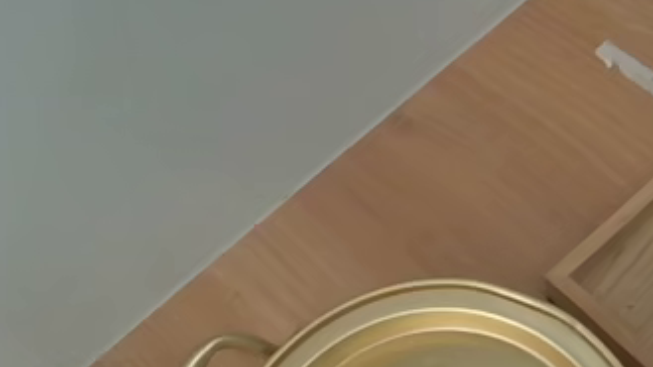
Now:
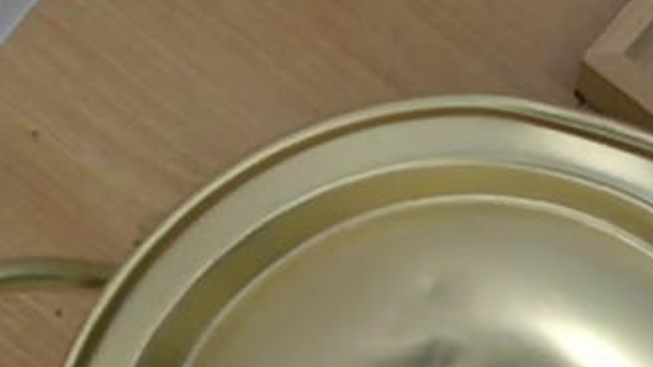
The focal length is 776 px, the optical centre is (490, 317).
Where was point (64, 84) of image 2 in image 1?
[260, 269]
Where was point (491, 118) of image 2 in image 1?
[472, 291]
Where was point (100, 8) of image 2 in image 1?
[288, 231]
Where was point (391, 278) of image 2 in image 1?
[414, 364]
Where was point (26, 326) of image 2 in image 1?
out of view
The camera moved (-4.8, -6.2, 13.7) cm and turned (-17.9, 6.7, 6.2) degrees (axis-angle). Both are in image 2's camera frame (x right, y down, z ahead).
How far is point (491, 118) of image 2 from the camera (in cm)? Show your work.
In image 1: (472, 291)
Lens distortion: small
Without the rotation = (472, 291) rotated by (17.9, -6.7, -6.2) degrees = (359, 43)
Shift in x = 359 - 491 = -132 px
Pixels from centre = 359 - 490 = -131 px
Depth = (focal length · move right - pixels from centre · move ahead) / shift = (776 · (-4.8) - (-131) · 13.7) / (-132) = (-3724.8 - (-1794.7)) / (-132) = -1930.1 / (-132) = 14.6 cm
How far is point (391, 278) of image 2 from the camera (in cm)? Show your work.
In image 1: (414, 364)
Lens distortion: small
Without the rotation = (414, 364) rotated by (17.9, -6.7, -6.2) degrees = (309, 130)
Shift in y = 130 - 278 = -148 px
Pixels from centre = 130 - 317 = -187 px
Depth = (focal length · move down - pixels from centre · move ahead) / shift = (776 · (-6.2) - (-187) · 13.7) / (-148) = (-4811.2 - (-2561.9)) / (-148) = -2249.3 / (-148) = 15.2 cm
